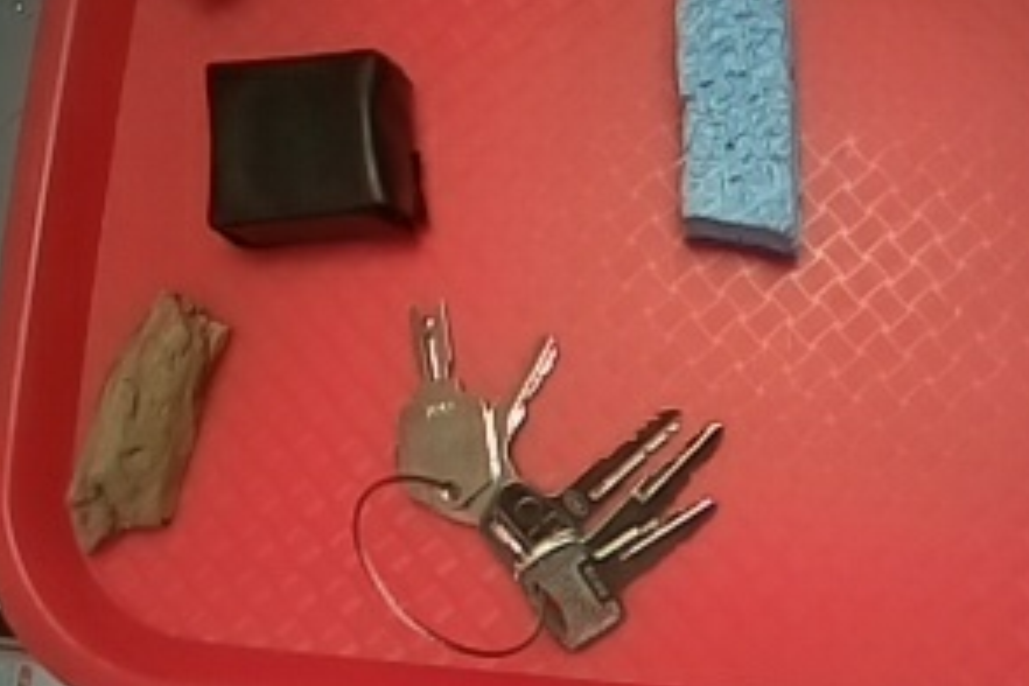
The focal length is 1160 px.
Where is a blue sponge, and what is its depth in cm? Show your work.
Position in the image: (740, 103)
Edge pixels: (681, 106), (796, 103)
Size in pixels = √((796 − 681)² + (106 − 103)²) = 115 px
True size ≈ 3.0 cm
Depth = focal length × true size / size in pixels = 1160 × 3.0 / 115 = 30.3 cm
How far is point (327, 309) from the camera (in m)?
0.31
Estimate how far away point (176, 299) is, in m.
0.30
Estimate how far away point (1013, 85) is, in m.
0.31
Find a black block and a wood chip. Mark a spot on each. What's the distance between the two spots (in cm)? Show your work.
Black block: pixel (316, 148), depth ≈ 29.5 cm
Wood chip: pixel (155, 421), depth ≈ 30.3 cm
Gap across the image ≈ 8.4 cm
Depth gap = 30.3 − 29.5 = 0.8 cm
Distance = √(gap across the image² + depth gap²) = √(8.4² + 0.8²) = 8.4 cm
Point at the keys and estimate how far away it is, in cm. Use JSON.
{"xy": [530, 502], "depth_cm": 30.0}
